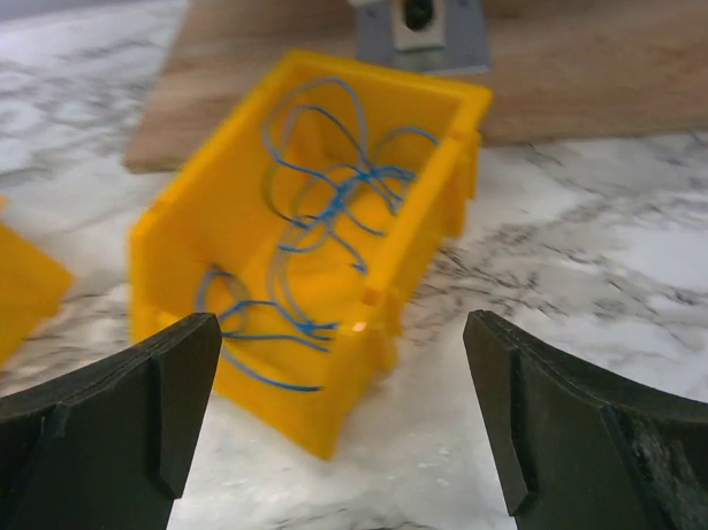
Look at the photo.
Of point (48, 217) and point (694, 374), the more remote from the camera is point (48, 217).
From the viewpoint of this photo, point (607, 230) is 25.3 cm away.
The camera sees point (149, 505) at a depth of 10.1 cm.
In the real scene, point (607, 230) and point (149, 505) are separated by 25.4 cm, point to point.
Seen from the camera, point (63, 399) lies at a depth of 7.9 cm.
Of point (387, 151) and point (40, 193), the lower depth value goes to point (387, 151).
The vector from point (63, 399) to point (40, 193) has a length of 33.8 cm.
